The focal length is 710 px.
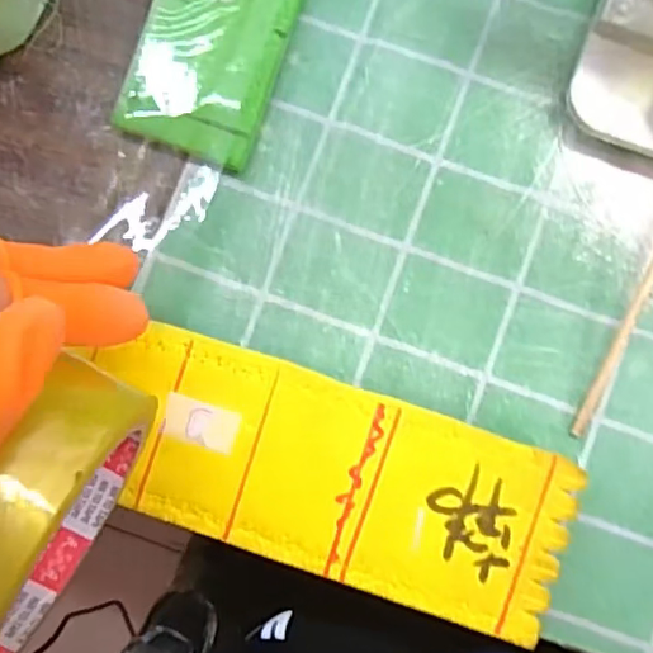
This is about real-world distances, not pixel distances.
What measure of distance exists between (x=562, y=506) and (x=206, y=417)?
0.134 metres

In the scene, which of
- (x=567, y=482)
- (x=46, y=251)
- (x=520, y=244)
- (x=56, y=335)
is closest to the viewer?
(x=56, y=335)

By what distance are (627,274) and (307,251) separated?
0.130m

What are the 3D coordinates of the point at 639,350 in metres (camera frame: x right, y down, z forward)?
(0.126, 0.009, 0.288)

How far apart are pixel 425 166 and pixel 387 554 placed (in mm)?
152

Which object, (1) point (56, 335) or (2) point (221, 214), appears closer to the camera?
(1) point (56, 335)

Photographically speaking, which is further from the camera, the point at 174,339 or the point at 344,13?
the point at 344,13

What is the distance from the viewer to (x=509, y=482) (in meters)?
0.262

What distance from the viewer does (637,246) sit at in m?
0.291

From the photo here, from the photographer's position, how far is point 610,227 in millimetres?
290

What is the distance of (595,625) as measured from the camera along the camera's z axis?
28.5 cm

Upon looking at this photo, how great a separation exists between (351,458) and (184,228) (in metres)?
0.114

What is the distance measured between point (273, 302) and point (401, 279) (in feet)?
0.173

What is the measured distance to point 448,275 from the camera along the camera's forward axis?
11.38 inches

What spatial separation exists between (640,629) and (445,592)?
8.6 centimetres

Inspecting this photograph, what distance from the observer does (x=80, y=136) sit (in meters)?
0.291

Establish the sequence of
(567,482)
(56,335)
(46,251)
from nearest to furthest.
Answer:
1. (56,335)
2. (46,251)
3. (567,482)

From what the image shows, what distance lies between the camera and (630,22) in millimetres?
260

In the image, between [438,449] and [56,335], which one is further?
[438,449]

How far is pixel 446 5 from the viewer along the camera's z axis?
29.1 cm

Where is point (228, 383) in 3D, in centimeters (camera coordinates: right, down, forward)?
(-3.6, 2.1, 26.3)

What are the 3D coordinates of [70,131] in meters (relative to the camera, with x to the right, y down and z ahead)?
(-0.107, -0.082, 0.291)

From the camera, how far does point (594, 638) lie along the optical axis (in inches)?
11.21
